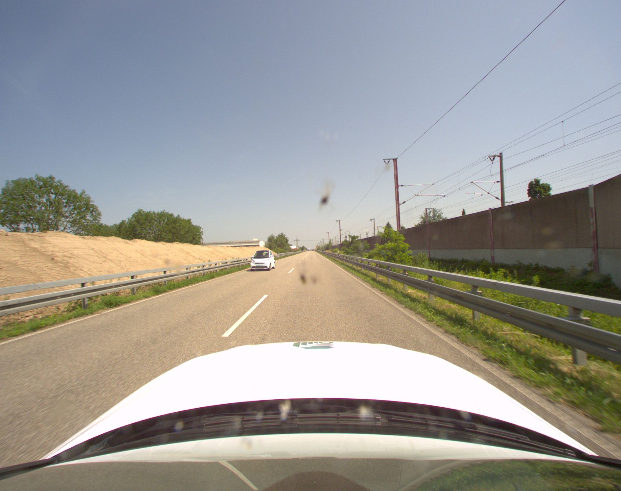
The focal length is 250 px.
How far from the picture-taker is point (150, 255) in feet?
53.4

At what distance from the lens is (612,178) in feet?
25.6

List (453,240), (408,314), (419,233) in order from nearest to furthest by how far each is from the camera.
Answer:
(408,314)
(453,240)
(419,233)

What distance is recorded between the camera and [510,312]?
3.85 metres

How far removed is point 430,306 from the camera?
6.06m

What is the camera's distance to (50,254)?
394 inches

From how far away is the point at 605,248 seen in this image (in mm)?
8317

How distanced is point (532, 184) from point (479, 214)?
4381cm

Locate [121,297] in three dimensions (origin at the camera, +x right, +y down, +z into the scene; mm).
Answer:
(-5745, 1562, 7485)

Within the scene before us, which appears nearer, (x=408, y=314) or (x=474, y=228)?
(x=408, y=314)

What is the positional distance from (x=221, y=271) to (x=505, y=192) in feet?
105

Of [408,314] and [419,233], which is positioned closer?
[408,314]

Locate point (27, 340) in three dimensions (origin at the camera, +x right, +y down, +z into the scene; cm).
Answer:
(-516, 170, 447)

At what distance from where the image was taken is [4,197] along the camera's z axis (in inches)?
885

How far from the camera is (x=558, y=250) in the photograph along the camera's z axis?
10.2m

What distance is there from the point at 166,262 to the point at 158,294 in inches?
340

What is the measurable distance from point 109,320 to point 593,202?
1540 centimetres

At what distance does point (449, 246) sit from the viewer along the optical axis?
60.3 feet

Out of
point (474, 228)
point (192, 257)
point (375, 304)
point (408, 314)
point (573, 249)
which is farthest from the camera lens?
point (192, 257)

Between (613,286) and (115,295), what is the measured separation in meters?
15.4

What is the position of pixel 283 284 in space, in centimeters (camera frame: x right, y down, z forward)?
(-120, 169, 1081)

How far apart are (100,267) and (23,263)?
2.62m
